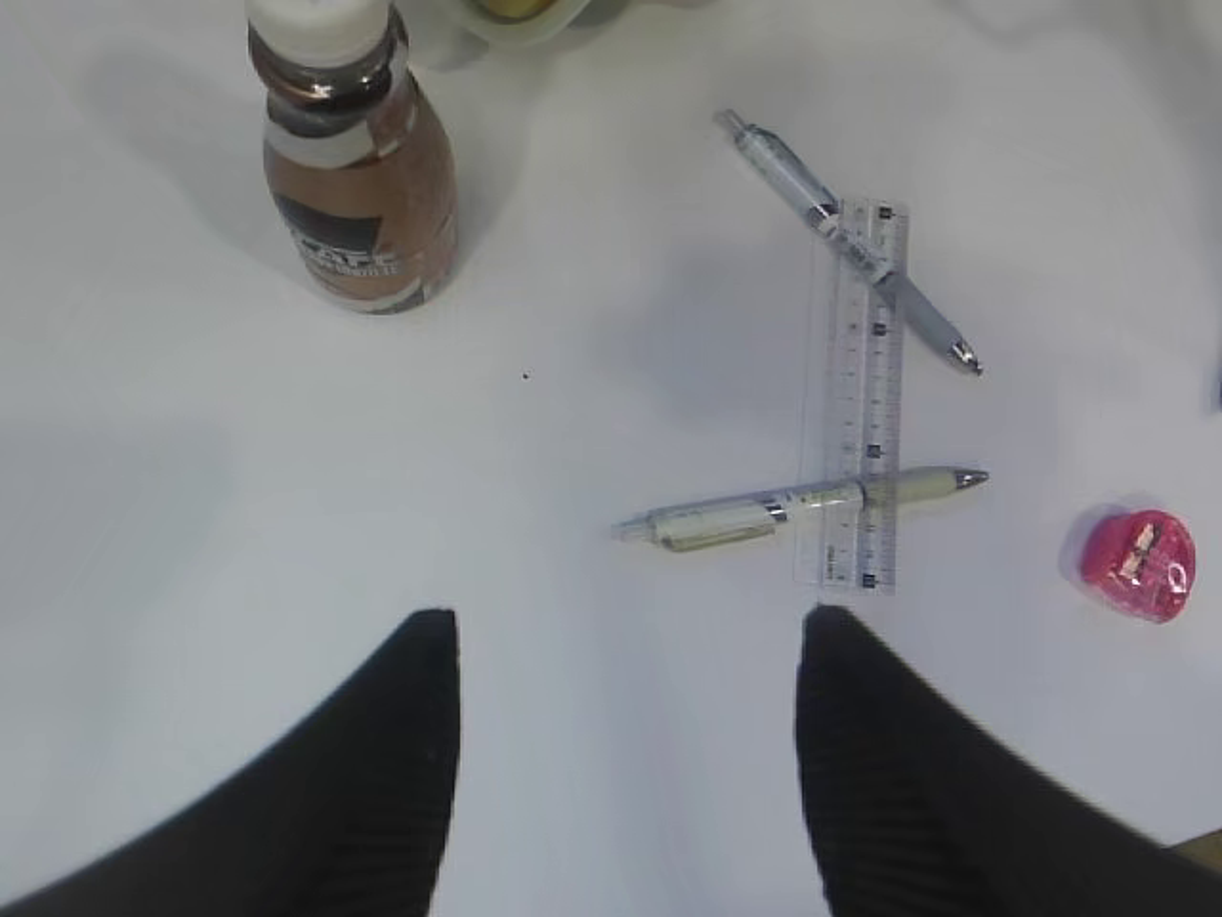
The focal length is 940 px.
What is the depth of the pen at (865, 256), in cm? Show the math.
Physical size ≈ 15.1 cm
Opposite edges: (726, 111), (979, 374)
Size in pixels = √((979 - 726)² + (374 - 111)²) = 365 px
Depth = focal length × physical size / size in pixels = 940 × 15.1 / 365 = 38.9 cm
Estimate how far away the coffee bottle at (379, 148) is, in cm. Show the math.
Physical size ≈ 5.3 cm
Opposite edges: (264, 163), (448, 140)
Size in pixels = √((448 - 264)² + (163 - 140)²) = 185 px
Depth = focal length × physical size / size in pixels = 940 × 5.3 / 185 = 26.9 cm
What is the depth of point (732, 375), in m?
0.374
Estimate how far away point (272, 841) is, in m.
0.071
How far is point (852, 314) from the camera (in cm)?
38.3
